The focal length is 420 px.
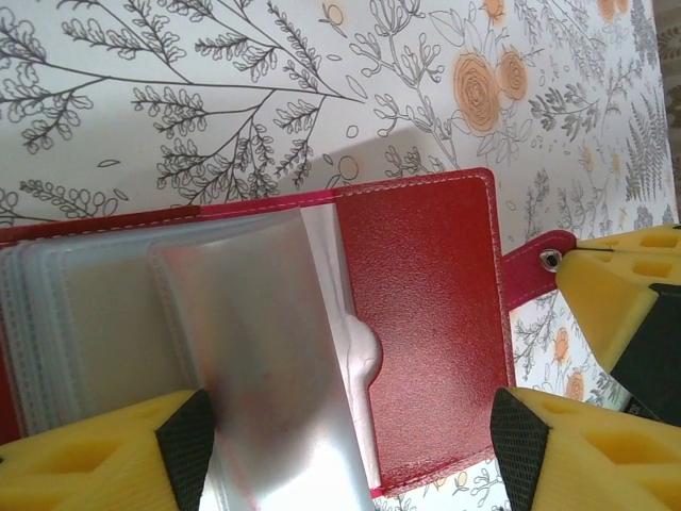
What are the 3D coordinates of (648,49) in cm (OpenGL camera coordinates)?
(28.9, 19.6, -39.0)

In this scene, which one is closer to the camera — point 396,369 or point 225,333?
point 225,333

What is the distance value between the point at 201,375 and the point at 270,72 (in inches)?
3.67

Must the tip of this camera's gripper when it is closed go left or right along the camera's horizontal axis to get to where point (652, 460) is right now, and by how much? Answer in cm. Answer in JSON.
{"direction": "right", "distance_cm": 4.7}

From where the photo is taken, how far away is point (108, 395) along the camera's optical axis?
0.282 feet

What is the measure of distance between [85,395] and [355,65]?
13.4cm

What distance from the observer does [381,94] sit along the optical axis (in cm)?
16.2

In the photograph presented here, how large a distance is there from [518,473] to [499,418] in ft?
0.04

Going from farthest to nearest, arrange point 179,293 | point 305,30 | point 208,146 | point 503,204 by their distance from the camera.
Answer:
point 503,204
point 305,30
point 208,146
point 179,293

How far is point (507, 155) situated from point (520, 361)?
0.367ft

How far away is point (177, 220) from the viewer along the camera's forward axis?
0.11 meters

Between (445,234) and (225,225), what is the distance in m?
0.07

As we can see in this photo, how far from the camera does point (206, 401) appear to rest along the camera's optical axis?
9.0 cm

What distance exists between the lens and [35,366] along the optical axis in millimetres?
81

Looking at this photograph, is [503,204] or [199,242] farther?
[503,204]

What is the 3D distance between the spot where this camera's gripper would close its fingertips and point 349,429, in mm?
23

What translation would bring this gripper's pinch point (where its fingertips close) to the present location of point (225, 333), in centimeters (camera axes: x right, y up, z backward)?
(-2.9, 1.7, -0.1)

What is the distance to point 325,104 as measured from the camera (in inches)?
5.68

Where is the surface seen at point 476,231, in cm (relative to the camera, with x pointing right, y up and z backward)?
(4.5, 0.8, -14.1)

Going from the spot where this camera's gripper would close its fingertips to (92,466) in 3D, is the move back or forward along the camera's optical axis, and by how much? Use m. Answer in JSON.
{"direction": "back", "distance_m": 0.023}

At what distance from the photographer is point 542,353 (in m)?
0.24

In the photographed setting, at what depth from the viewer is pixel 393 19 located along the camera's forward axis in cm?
16.7

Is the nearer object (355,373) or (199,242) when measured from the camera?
(199,242)

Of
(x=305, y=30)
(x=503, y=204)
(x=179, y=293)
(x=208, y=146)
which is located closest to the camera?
(x=179, y=293)

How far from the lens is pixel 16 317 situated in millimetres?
80

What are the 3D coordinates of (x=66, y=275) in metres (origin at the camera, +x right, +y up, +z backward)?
(-0.056, -0.004, -0.083)
